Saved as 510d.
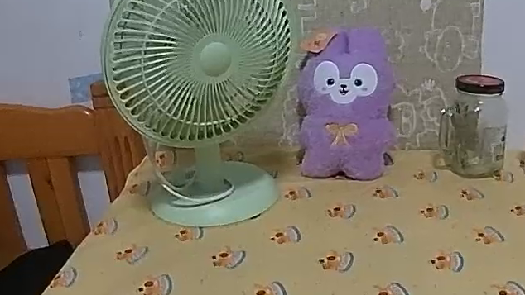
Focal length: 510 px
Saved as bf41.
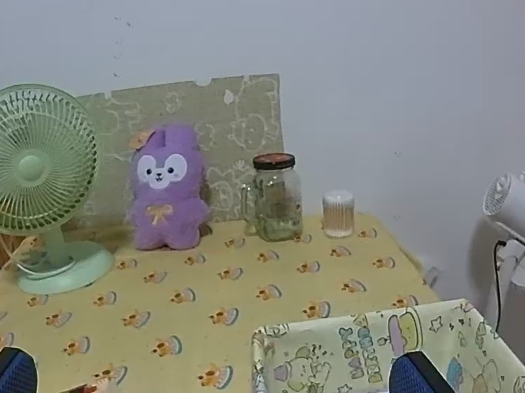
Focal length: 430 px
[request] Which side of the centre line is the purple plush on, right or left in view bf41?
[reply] Left.
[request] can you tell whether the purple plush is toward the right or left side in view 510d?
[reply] Right.
